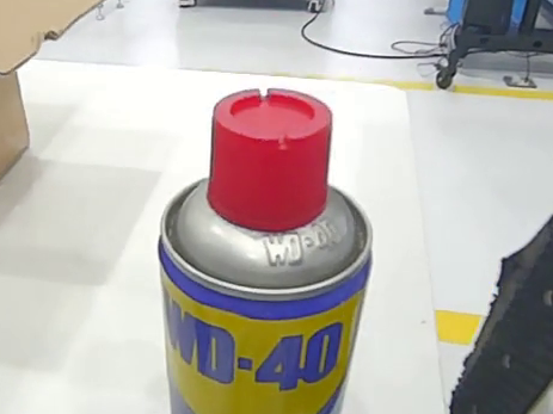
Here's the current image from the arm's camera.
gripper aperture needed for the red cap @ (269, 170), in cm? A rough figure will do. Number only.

3

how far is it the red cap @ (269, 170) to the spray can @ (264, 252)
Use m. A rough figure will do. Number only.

0.02

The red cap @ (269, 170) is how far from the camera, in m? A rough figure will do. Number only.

0.15

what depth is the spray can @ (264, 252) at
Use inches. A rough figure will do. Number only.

6

